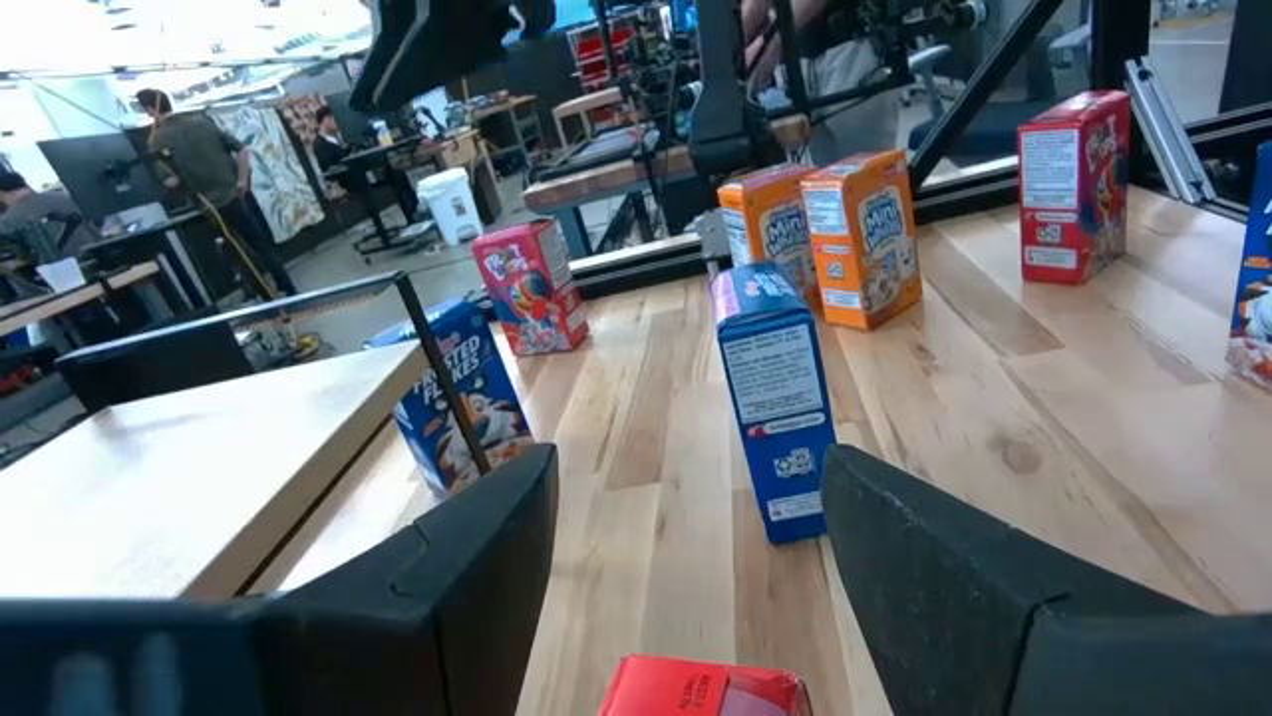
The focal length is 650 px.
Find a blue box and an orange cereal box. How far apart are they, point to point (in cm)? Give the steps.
Blue box: pixel (766, 331), depth ~ 27.5 cm
Orange cereal box: pixel (859, 205), depth ~ 47.0 cm
Difference across the image ~ 14.8 cm
Depth difference = 47.0 - 27.5 = 19.5 cm
Straight-line distance = sqrt(difference across the image**2 + depth difference**2) = sqrt(14.8**2 + 19.5**2) = 24.5 cm
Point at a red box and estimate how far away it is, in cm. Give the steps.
Pixel: (1076, 140)
Edges: (1074, 98), (1074, 283)
Size in pixels = 283 - 98 = 185 px
True size ~ 13.3 cm
Depth = focal length * true size / size in pixels = 650 * 13.3 / 185 = 46.7 cm
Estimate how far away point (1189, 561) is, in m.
0.257
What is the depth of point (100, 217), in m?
3.354
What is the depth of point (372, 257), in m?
4.509
